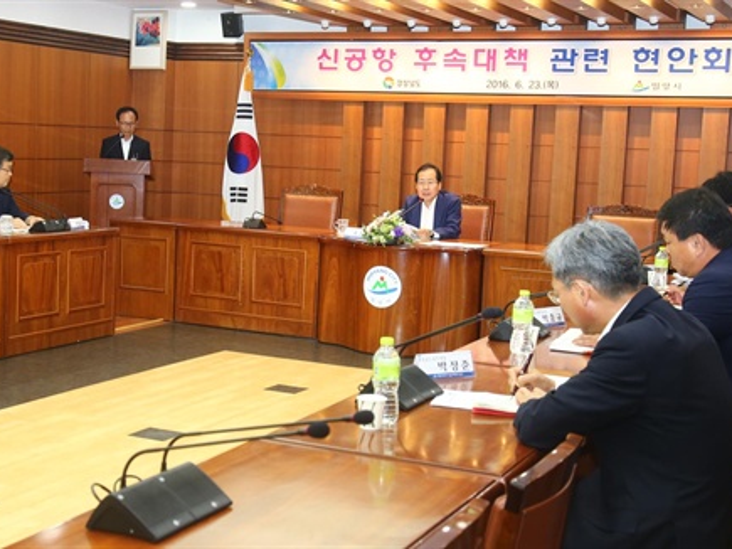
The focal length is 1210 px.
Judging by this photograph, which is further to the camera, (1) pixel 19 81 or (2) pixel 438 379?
(1) pixel 19 81

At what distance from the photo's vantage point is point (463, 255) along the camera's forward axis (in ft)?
25.9

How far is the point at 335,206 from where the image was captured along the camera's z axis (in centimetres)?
932

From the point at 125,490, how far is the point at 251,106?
950cm

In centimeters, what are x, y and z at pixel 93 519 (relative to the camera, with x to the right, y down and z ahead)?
(-51, 46, 226)

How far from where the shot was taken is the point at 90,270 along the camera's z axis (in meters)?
8.29

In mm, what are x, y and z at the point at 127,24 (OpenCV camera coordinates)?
(-2389, -2500, 12056)

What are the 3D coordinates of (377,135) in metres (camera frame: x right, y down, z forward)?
(0.11, -1.28, 11.22)

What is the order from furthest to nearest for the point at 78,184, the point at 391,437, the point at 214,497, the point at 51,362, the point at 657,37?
the point at 78,184, the point at 657,37, the point at 51,362, the point at 391,437, the point at 214,497

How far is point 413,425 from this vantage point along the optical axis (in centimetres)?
330

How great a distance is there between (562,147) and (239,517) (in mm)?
8349

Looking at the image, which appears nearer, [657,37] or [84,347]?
[84,347]

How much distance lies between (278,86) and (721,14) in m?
3.92

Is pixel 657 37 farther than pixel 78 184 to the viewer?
No

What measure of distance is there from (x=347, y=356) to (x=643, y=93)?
3496 mm

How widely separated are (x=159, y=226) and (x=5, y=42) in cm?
269

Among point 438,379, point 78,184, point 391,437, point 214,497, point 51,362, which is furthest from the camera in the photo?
point 78,184

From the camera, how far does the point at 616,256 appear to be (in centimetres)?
290

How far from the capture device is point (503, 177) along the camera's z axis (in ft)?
35.5

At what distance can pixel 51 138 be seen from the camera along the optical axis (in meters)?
11.2

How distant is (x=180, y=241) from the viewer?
29.8ft

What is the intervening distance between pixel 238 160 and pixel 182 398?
525 centimetres

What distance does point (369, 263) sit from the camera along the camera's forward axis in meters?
8.08
